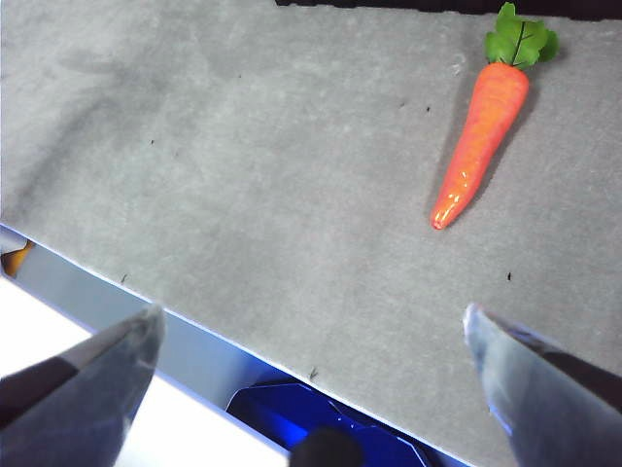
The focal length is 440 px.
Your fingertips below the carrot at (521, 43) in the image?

Yes.

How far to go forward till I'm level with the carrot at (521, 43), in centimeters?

Estimated 25.2 cm.

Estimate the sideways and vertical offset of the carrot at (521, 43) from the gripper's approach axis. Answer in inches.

It's 6.2 in to the right and 3.4 in up.

